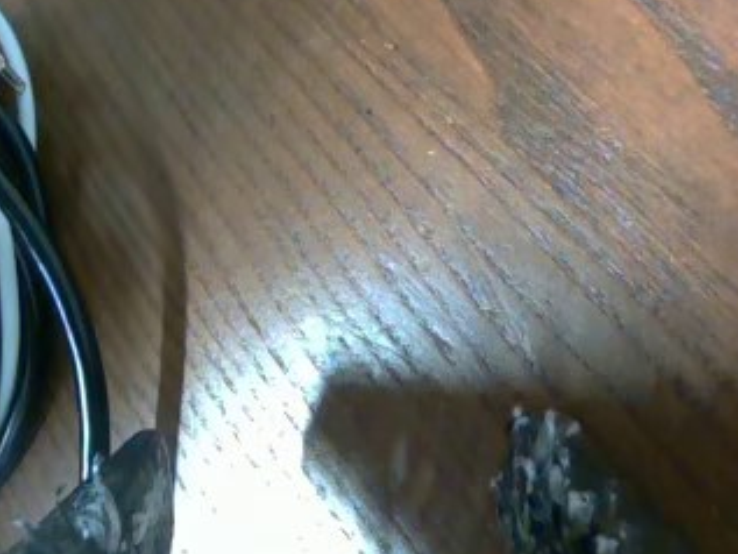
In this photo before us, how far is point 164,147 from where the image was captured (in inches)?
4.96

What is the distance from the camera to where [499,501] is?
102mm

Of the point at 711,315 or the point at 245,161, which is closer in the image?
the point at 711,315

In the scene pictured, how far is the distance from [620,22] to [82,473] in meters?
0.105

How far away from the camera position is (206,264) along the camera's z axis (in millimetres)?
121

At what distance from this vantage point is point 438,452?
0.345 feet

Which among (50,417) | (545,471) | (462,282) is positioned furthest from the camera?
(50,417)

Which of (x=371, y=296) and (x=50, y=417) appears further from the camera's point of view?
(x=50, y=417)

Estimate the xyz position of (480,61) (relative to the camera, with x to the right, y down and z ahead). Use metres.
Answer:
(0.015, -0.030, 0.105)

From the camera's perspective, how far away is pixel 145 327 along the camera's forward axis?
0.126m

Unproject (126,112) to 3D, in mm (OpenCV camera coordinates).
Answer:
(-43, -29, 130)

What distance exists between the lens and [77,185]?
0.133 m

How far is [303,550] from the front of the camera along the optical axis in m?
0.113

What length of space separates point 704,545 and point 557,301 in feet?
0.107

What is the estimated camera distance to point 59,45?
0.137 m

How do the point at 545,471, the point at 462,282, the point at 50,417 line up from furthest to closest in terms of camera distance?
the point at 50,417 > the point at 462,282 > the point at 545,471

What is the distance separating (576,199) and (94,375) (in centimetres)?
8.0

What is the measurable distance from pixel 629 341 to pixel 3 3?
0.131 m

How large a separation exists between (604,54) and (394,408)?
0.181ft

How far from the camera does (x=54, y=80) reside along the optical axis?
0.137m

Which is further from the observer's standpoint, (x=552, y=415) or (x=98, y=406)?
(x=98, y=406)

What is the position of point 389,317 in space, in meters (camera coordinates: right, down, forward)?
(0.003, 0.006, 0.109)

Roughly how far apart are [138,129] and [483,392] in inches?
2.88
